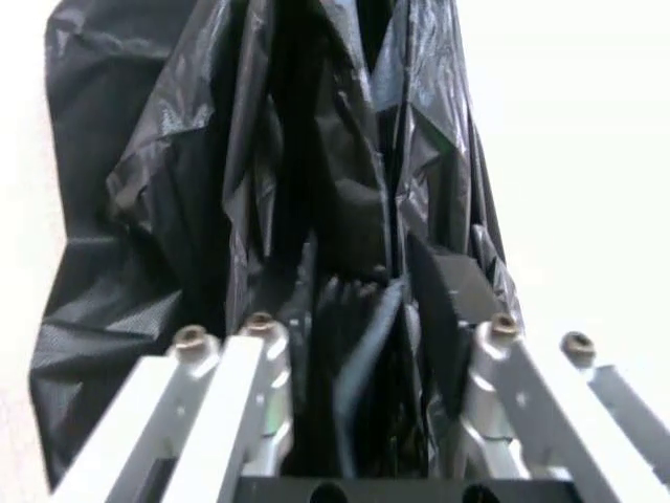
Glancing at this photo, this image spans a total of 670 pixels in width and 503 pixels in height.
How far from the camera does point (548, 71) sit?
312 mm

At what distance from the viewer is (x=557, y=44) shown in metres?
0.31

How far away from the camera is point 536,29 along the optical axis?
11.80 inches

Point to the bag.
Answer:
(345, 263)

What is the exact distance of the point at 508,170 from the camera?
31.5cm

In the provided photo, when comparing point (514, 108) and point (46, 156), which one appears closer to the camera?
point (46, 156)

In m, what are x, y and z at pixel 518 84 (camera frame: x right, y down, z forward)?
(0.168, -0.115, 0.306)

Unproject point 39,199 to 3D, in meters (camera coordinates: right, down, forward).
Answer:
(-0.159, -0.022, 0.182)

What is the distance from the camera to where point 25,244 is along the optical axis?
0.18 m

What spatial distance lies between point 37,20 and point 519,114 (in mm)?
349

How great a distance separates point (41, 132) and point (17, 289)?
6.9cm

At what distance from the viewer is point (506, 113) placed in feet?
1.01

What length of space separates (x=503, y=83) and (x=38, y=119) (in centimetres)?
33.2

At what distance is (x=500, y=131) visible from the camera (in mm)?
310

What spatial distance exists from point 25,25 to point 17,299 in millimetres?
109

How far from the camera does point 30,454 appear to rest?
0.22 metres
